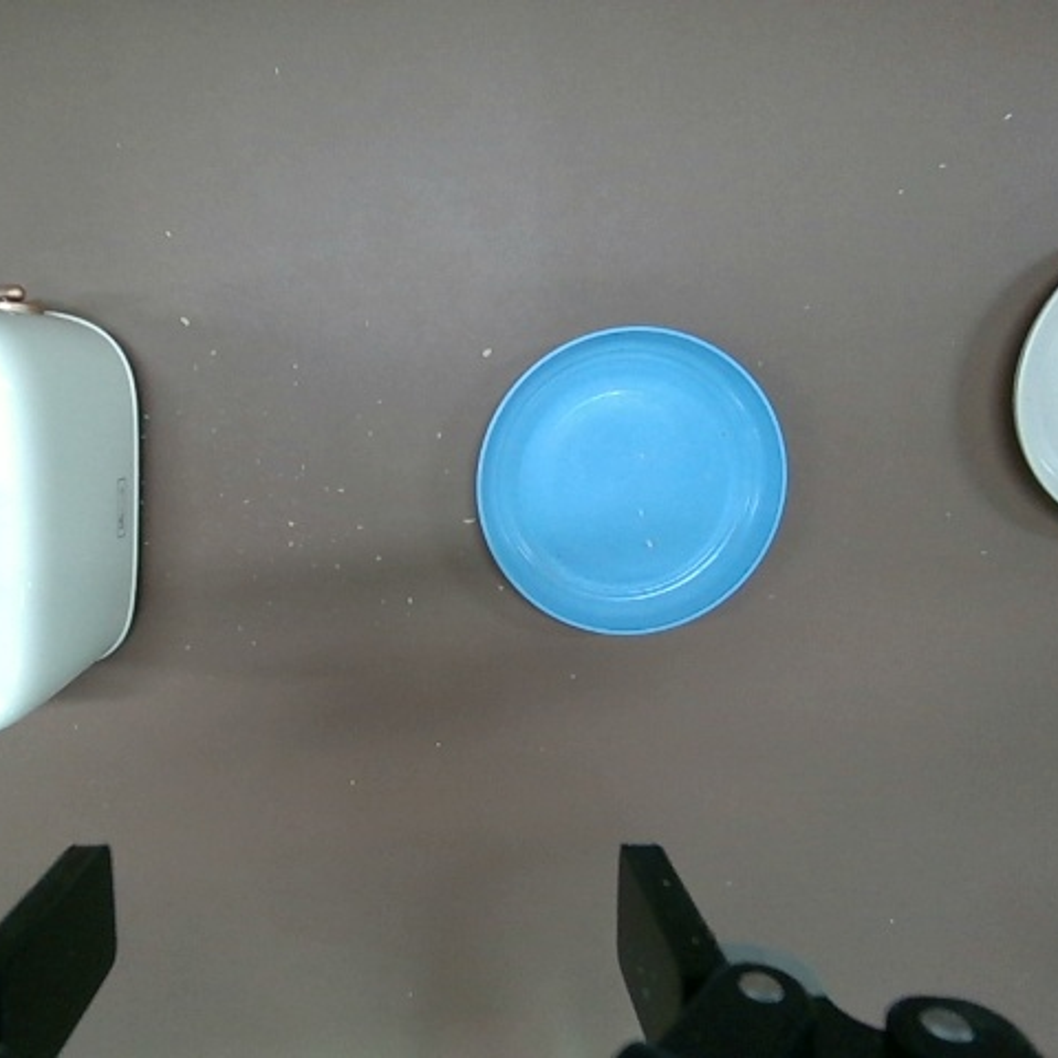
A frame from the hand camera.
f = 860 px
### How wide is the blue plate seen at [633, 468] from the gripper's point of view? A rough figure will do. Tell me briefly.
Roughly 197 mm.

